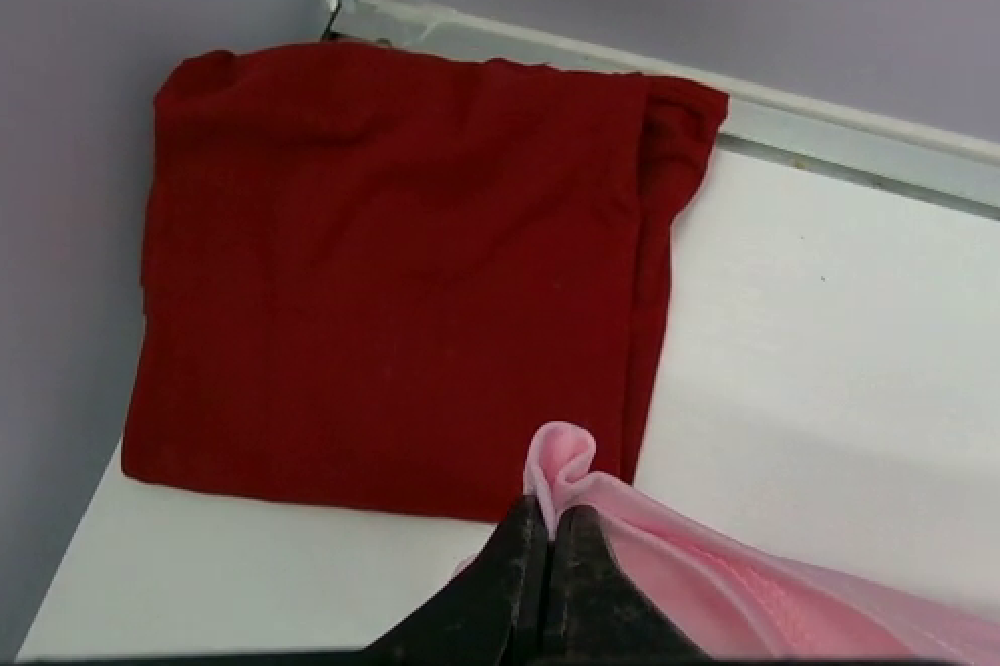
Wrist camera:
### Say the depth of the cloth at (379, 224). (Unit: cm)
About 35.5 centimeters

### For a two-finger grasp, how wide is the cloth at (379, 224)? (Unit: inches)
About 9.8 inches

